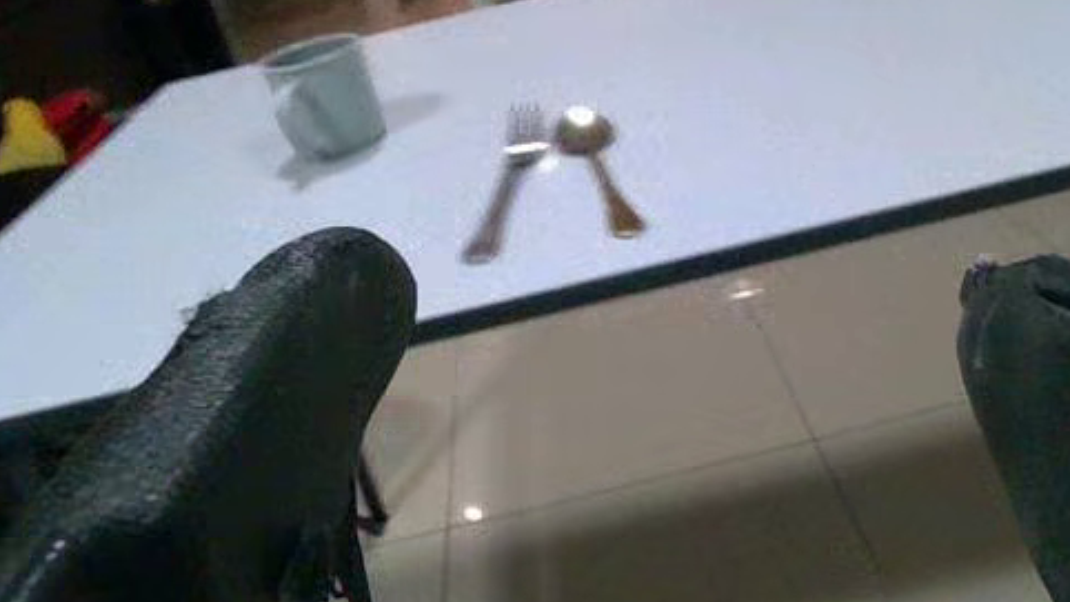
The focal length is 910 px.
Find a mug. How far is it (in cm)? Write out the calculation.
Location: (322, 94)
Opposite edges: (275, 113), (370, 84)
Span in pixels = sqrt((370 - 275)**2 + (113 - 84)**2) = 99 px
Real span ~ 6.8 cm
Depth = focal length * real span / span in pixels = 910 * 6.8 / 99 = 62.5 cm
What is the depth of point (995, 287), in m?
0.093
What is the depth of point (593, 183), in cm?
52.5
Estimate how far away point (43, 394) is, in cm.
45.7
